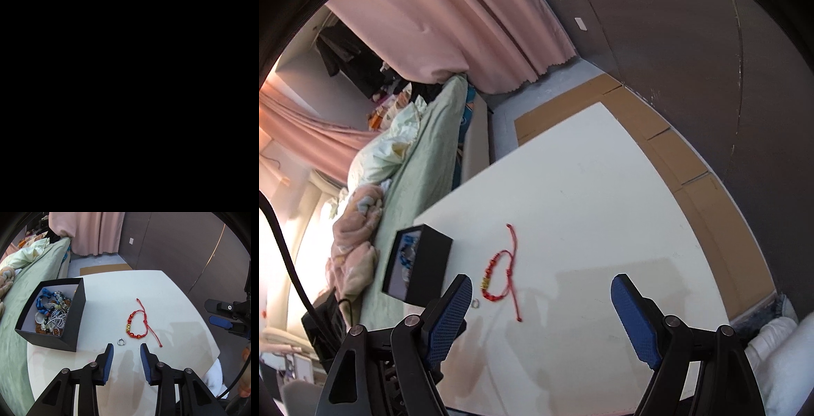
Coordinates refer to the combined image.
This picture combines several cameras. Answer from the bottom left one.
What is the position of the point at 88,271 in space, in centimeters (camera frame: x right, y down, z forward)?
(-46.2, -59.4, 99.5)

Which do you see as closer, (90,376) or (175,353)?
(90,376)

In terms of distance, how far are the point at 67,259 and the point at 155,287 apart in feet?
3.588

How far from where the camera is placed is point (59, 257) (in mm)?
453

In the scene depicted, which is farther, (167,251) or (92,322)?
(167,251)

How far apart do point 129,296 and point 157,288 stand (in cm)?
9.6

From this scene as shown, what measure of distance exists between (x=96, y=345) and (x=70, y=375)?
0.086 meters

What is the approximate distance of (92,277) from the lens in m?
0.240

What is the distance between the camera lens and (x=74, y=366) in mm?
121

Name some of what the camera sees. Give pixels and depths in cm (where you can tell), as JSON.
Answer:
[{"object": "black box", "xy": [78, 312], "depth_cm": 14.6}, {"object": "white counter", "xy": [172, 300], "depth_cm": 23.9}, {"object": "red cord bracelet", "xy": [138, 322]}, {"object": "silver ring", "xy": [121, 341]}]

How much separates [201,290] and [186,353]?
0.520 meters

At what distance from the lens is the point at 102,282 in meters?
0.231

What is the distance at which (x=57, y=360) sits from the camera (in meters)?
0.117

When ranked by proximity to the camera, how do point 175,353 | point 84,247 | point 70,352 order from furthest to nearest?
1. point 84,247
2. point 175,353
3. point 70,352

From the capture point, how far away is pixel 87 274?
96.7cm

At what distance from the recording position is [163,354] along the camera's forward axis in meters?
0.156

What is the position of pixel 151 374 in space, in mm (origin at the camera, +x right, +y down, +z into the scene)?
(21, 43, 68)

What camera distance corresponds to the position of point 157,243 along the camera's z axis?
629mm
